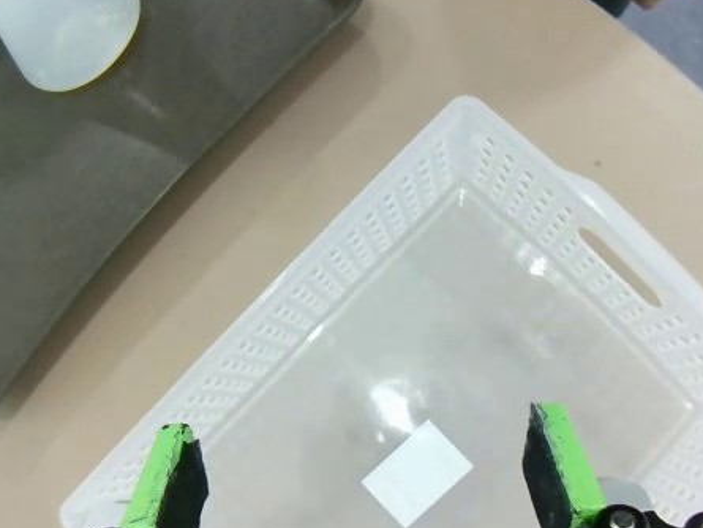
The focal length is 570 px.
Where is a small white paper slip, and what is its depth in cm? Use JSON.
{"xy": [414, 476], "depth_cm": 30.0}
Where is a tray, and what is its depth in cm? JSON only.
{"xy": [359, 408], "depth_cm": 30.9}
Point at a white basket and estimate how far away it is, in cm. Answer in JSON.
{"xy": [468, 168], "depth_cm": 29.8}
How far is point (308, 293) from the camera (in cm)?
27.5
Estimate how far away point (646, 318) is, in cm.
26.0
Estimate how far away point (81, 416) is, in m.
0.336
